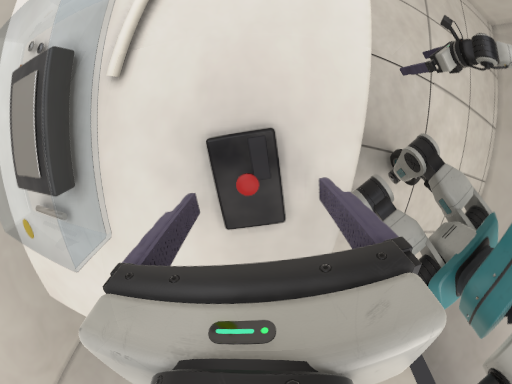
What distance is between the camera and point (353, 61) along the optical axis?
0.190 m

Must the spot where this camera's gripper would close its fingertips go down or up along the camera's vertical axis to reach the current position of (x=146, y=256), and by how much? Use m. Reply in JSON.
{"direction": "down", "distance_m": 0.035}

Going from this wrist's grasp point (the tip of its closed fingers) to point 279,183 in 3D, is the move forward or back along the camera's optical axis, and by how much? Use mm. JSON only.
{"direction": "forward", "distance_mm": 27}

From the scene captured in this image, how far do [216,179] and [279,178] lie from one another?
0.073 metres

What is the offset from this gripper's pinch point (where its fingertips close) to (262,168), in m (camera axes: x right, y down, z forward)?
(0.006, -0.031, 0.017)

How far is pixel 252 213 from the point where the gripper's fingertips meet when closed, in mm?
47

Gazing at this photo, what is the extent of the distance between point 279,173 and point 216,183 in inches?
2.93

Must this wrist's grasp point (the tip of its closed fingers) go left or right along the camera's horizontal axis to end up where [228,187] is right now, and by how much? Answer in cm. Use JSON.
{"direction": "left", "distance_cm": 3.4}

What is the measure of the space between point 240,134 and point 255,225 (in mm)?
114

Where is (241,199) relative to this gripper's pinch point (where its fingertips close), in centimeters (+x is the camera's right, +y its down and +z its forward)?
(-1.9, 0.5, 3.4)

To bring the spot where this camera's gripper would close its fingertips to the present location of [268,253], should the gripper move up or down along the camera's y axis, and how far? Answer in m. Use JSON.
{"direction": "down", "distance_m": 0.084}

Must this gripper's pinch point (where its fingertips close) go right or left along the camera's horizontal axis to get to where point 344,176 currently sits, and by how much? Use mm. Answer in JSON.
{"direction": "right", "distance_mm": 111}

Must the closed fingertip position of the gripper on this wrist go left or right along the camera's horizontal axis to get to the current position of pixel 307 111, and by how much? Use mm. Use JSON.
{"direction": "right", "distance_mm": 57}

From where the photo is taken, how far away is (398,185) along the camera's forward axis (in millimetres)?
1001

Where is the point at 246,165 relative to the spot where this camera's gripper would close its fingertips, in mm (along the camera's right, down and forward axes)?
(-12, -34, 19)

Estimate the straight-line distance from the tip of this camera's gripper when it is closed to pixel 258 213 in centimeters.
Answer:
4.6

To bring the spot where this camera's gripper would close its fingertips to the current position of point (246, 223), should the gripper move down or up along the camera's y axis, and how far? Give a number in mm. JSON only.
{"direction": "down", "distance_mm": 35}

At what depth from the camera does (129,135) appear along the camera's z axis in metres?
0.222

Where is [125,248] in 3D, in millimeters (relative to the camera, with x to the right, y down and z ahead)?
(-222, 96, 286)

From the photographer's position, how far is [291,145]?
229mm
